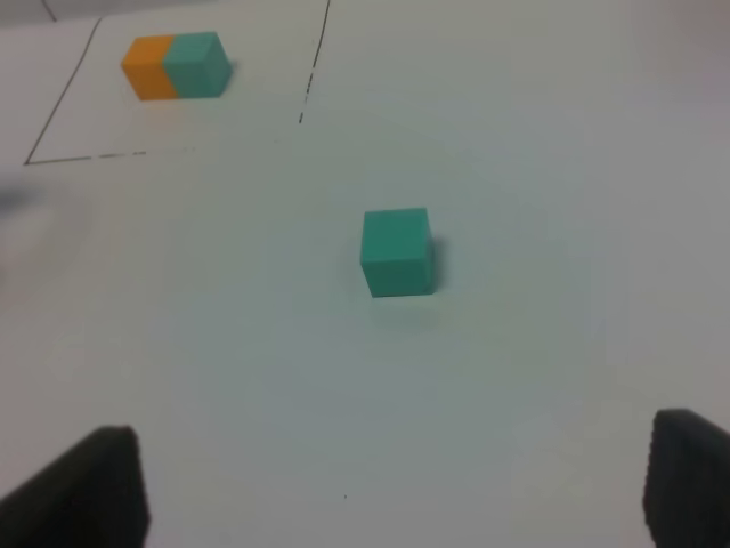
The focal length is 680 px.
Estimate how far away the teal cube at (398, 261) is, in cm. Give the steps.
Real size: about 5.3 cm
Edge pixels: (395, 210), (400, 295)
Size in pixels = sqrt((400 - 395)^2 + (295 - 210)^2) = 85 px
Distance from the camera = focal length * real size / size in pixels = 680 * 5.3 / 85 = 42.4 cm
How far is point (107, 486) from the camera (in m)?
0.104
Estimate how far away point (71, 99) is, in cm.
64.5
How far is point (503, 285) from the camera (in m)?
0.424
